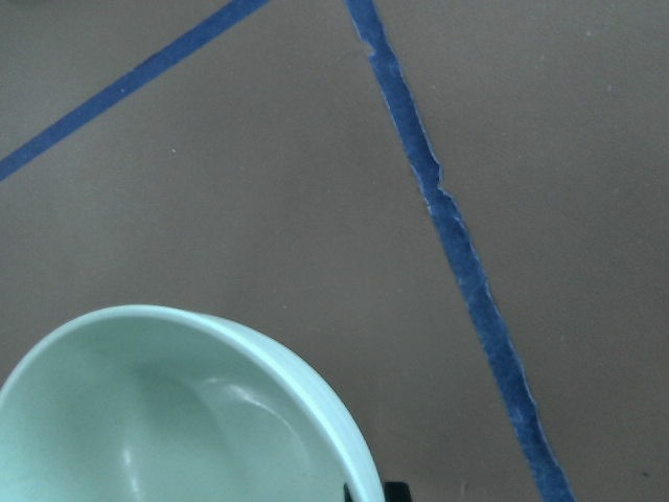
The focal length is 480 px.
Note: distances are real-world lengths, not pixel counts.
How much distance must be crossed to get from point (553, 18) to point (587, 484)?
151 mm

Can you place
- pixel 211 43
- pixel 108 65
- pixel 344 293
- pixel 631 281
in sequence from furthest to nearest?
pixel 108 65, pixel 211 43, pixel 344 293, pixel 631 281

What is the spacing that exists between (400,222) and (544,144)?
0.176 feet

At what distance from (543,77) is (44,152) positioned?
9.05 inches

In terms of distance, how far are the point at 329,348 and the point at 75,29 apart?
19.6 cm

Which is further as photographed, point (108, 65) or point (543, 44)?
point (108, 65)

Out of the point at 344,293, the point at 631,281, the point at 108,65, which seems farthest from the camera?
the point at 108,65

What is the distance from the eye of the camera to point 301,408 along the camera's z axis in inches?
6.86

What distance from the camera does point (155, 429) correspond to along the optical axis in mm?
188

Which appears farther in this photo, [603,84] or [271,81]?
[271,81]

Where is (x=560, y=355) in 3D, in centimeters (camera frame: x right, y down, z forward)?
(7.3, 3.4, 15.6)

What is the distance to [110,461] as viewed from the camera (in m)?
0.184

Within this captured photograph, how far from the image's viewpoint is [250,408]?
0.184 metres

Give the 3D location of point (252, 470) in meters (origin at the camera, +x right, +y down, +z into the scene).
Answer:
(-0.032, 0.084, 0.184)

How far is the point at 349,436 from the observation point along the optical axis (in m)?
0.171

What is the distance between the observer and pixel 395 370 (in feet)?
0.578

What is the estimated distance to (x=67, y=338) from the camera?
17.0cm

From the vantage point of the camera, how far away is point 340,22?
0.603 feet

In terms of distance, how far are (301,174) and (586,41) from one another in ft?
0.350

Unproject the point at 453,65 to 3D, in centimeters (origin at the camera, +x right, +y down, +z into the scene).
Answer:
(4.1, -6.4, 16.9)

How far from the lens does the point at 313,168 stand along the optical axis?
0.617 ft

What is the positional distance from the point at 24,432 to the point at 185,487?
0.061m

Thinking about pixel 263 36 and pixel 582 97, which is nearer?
pixel 582 97
